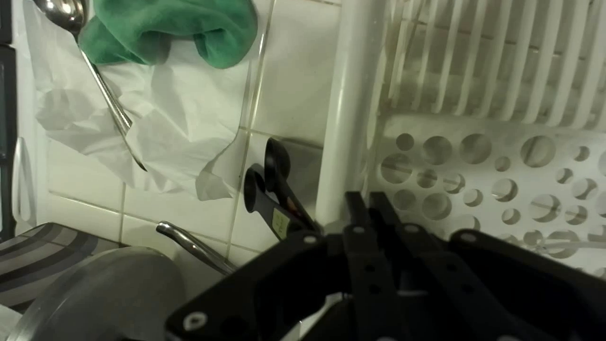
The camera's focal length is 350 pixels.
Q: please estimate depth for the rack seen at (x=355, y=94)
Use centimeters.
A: 17.0 cm
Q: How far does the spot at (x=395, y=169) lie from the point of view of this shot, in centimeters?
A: 27.9 cm
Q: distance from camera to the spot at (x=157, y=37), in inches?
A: 10.4 in
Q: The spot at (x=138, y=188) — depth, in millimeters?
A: 336 mm
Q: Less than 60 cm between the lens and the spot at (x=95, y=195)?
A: Yes
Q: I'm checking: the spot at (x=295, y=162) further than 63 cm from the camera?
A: No
